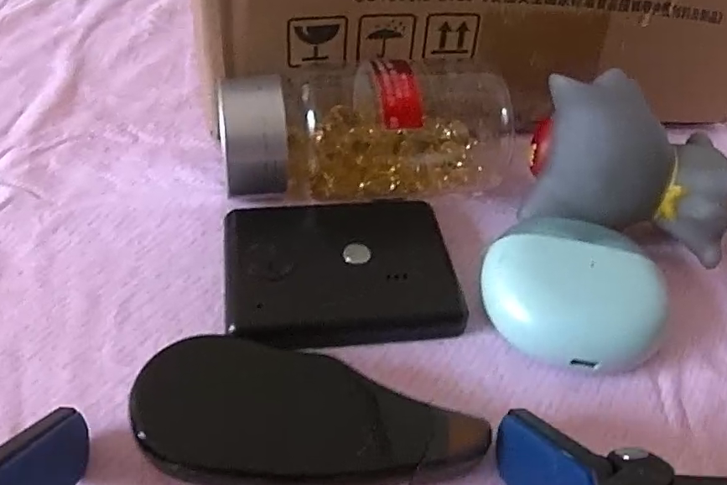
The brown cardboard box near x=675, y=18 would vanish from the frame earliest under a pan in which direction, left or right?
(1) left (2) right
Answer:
1
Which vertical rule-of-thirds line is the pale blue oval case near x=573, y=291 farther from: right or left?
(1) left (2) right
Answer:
1
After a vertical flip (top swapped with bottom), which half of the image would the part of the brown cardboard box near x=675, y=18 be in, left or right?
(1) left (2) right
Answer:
2
